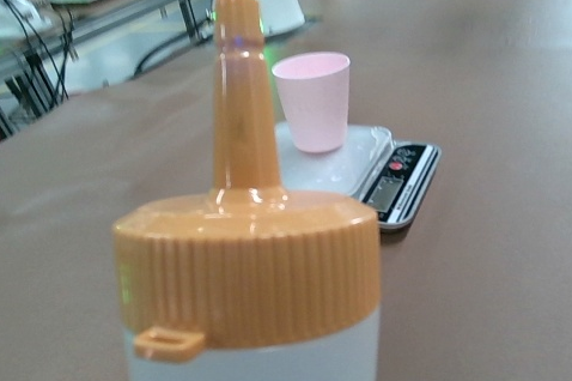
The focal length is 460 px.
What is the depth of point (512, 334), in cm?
32.2
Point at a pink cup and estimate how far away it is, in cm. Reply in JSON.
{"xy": [312, 79], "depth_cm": 42.2}
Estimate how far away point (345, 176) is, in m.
0.443
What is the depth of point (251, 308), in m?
0.070
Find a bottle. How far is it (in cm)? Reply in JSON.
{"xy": [248, 279], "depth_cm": 6.9}
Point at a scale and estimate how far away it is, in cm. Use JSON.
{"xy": [387, 173], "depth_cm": 46.8}
